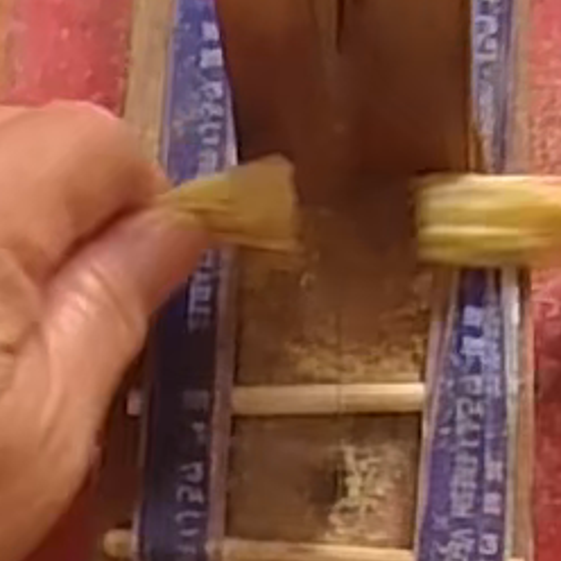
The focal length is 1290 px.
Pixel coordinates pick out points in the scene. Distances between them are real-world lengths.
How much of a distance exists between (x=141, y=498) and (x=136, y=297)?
1.78 inches

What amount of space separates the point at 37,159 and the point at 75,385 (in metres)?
0.04

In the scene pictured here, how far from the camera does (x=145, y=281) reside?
0.763 ft

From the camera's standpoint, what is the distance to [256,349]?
263 millimetres

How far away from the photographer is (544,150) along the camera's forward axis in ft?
0.97

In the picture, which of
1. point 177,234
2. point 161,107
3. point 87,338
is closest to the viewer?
point 87,338

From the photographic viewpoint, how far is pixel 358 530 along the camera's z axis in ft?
0.83

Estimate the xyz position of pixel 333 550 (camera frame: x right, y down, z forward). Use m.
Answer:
(0.010, 0.053, 0.249)

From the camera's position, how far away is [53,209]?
0.21m

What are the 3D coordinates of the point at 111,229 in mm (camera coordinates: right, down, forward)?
(-30, -9, 230)

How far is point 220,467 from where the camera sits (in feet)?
0.83

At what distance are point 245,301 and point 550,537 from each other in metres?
0.08

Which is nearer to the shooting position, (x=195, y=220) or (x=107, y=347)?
(x=107, y=347)

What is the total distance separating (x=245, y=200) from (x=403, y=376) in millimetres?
50

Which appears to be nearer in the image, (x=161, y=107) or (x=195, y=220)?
(x=195, y=220)

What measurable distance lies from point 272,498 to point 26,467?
74 millimetres

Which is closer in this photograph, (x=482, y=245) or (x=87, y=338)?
(x=87, y=338)

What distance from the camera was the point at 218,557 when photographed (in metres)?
0.25

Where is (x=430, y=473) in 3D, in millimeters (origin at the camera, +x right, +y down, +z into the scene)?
(29, 38, 252)

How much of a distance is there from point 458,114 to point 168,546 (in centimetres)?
10.0

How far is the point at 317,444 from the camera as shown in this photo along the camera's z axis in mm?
259

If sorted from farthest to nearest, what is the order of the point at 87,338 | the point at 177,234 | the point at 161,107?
1. the point at 161,107
2. the point at 177,234
3. the point at 87,338

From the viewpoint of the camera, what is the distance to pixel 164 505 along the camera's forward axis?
0.25m
